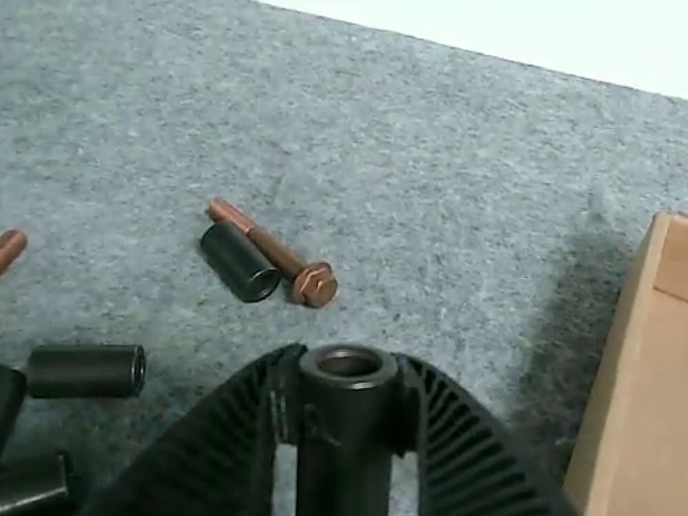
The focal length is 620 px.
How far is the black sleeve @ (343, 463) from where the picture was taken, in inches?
The camera is 4.5 inches from the black sleeve @ (343, 463).
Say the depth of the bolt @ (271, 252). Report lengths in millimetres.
It's roughly 256 millimetres from the lens.
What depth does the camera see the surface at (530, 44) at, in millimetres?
The camera is 411 millimetres from the surface at (530, 44).
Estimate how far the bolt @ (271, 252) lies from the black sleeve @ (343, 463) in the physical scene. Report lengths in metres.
My estimate is 0.149 metres.
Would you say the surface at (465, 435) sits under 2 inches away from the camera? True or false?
False.
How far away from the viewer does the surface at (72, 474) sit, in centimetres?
It's roughly 19.0 centimetres from the lens.
